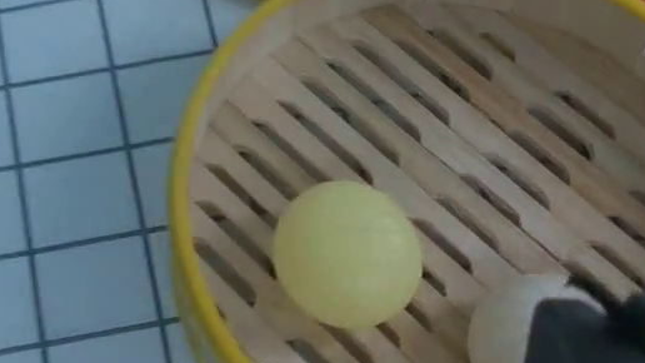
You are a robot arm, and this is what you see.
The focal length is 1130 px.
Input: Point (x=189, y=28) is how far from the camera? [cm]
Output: 50.8 cm
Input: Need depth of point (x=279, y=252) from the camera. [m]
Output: 0.410 m
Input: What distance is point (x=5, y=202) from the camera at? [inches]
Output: 18.4 in
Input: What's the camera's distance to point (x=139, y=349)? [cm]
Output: 44.7 cm
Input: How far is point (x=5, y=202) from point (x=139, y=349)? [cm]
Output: 8.6 cm
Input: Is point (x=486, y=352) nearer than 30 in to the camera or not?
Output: yes
